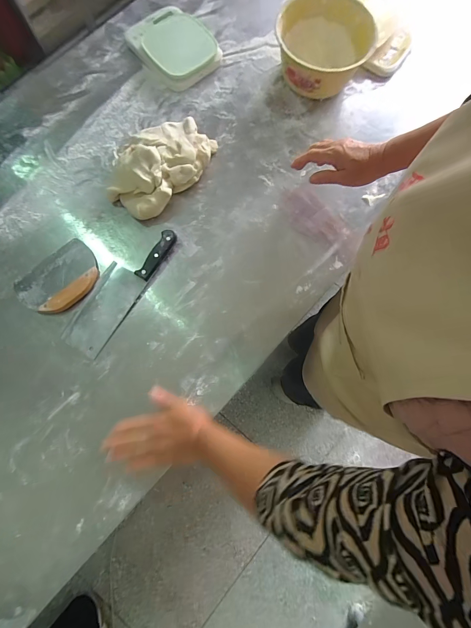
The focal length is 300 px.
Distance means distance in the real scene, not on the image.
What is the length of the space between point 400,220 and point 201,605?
4.843ft

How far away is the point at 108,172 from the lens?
62.7 centimetres

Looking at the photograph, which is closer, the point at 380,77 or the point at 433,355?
the point at 433,355

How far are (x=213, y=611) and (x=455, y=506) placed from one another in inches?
54.58

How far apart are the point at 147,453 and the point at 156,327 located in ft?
0.711

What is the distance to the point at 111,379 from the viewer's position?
54.3 centimetres

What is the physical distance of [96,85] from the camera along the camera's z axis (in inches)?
26.09

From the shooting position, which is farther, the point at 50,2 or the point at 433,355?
the point at 50,2

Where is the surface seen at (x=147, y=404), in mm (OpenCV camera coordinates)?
(-154, 159, 528)

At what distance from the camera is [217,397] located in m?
0.542

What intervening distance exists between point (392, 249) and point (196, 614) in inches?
58.08

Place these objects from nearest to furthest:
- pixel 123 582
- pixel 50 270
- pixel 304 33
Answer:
pixel 50 270 < pixel 304 33 < pixel 123 582

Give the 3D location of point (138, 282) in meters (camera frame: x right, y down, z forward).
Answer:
(-0.184, -0.061, 0.573)

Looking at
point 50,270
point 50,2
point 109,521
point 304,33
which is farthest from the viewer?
point 50,2

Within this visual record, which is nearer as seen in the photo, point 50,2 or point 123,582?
point 123,582

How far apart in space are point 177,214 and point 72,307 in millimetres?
271

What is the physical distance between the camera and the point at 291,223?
0.614 meters

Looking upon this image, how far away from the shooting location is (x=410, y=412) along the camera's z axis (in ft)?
0.640

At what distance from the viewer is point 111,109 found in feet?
2.120

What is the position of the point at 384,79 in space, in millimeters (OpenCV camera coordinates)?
(340, -533, 686)

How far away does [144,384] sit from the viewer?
1.770ft

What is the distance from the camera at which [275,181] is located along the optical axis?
0.633m

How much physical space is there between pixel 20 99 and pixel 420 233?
2.840ft
